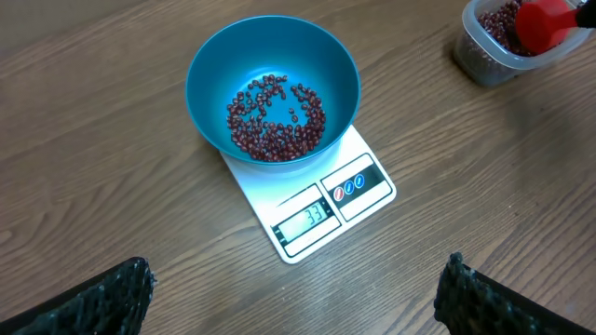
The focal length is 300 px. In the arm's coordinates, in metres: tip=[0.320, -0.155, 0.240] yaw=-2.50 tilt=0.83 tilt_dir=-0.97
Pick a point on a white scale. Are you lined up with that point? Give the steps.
White scale: at (313, 195)
Where the gripper would land if lowered straight down: (288, 283)
Offset right in the image ≈ 0.026 m
Offset up in the image ≈ 0.092 m
Image right, in the arm's axes = (cos(yaw), sin(yaw)) = (cos(-2.50), sin(-2.50)) = (-0.801, -0.598)
Image up, in the arm's axes = (-sin(yaw), cos(yaw)) = (0.598, -0.801)
Move = offset right × image right + offset up × image up = 0.026 × (-0.801, -0.598) + 0.092 × (0.598, -0.801) = (0.034, -0.089) m
Goal = tip + move = (0.320, -0.155) + (0.034, -0.089) = (0.354, -0.244) m
Distance to move = √(0.034² + (-0.089)²) = 0.095 m
Lined up (within 0.02 m)? 0.095 ≥ 0.02, so no
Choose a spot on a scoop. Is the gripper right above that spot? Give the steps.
Scoop: at (545, 18)
Where the gripper would land if lowered straight down: (288, 283)
Offset right in the image ≈ 0.292 m
Offset up in the image ≈ 0.289 m
Image right, in the arm's axes = (cos(yaw), sin(yaw)) = (cos(-2.50), sin(-2.50)) = (-0.801, -0.598)
Image up, in the arm's axes = (-sin(yaw), cos(yaw)) = (0.598, -0.801)
Move = offset right × image right + offset up × image up = 0.292 × (-0.801, -0.598) + 0.289 × (0.598, -0.801) = (-0.061, -0.406) m
Goal = tip + move = (0.320, -0.155) + (-0.061, -0.406) = (0.259, -0.561) m
Distance to move = √((-0.061)² + (-0.406)²) = 0.411 m
Lined up (within 0.02 m)? 0.411 ≥ 0.02, so no
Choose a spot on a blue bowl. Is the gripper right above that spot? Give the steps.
Blue bowl: at (276, 45)
Where the gripper would land if lowered straight down: (288, 283)
Offset right in the image ≈ -0.019 m
Offset up in the image ≈ 0.250 m
Image right, in the arm's axes = (cos(yaw), sin(yaw)) = (cos(-2.50), sin(-2.50)) = (-0.801, -0.598)
Image up, in the arm's axes = (-sin(yaw), cos(yaw)) = (0.598, -0.801)
Move = offset right × image right + offset up × image up = -0.019 × (-0.801, -0.598) + 0.250 × (0.598, -0.801) = (0.165, -0.189) m
Goal = tip + move = (0.320, -0.155) + (0.165, -0.189) = (0.485, -0.344) m
Distance to move = √(0.165² + (-0.189)²) = 0.251 m
Lined up (within 0.02 m)? 0.251 ≥ 0.02, so no
